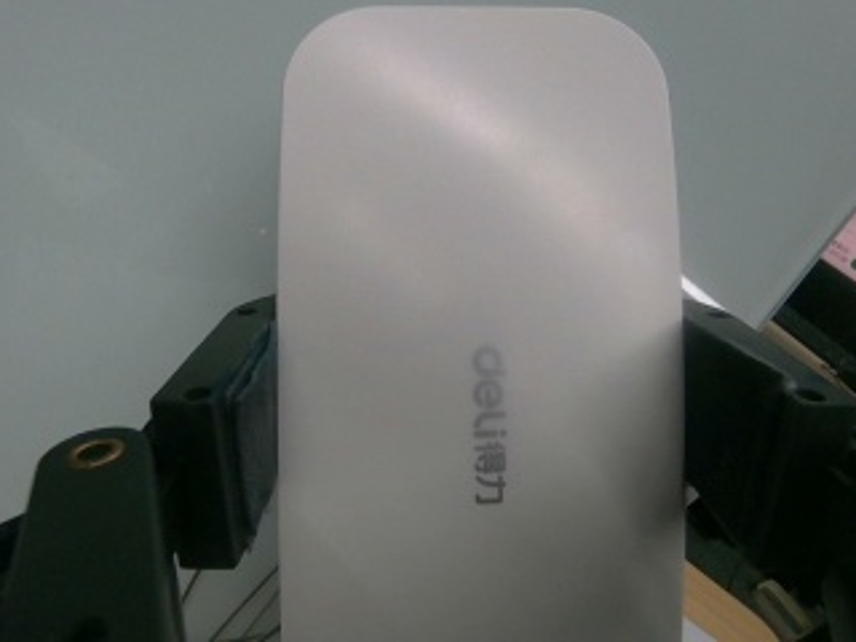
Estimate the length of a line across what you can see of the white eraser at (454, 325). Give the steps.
Physical span ≈ 6.1 cm
Edges: (282, 325), (680, 325)
Span in the image = 680 − 282 = 398 px
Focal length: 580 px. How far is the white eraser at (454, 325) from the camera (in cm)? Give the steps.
Distance from the camera = focal length × physical span / span in the image = 580 × 6.1 / 398 = 8.9 cm
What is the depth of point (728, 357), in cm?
8.0
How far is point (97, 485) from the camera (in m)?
0.061
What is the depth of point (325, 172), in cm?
8.9
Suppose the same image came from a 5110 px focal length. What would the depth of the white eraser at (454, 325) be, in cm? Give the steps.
Distance from the camera = focal length × physical span / span in the image = 5110 × 6.1 / 398 = 78.3 cm
